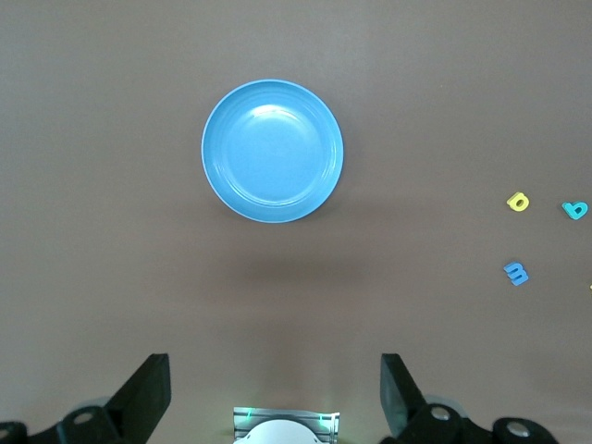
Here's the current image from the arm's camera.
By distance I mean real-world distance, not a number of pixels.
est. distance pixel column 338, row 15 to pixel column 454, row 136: 9.1 inches
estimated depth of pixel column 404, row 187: 20.8 inches
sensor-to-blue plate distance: 20.2 inches
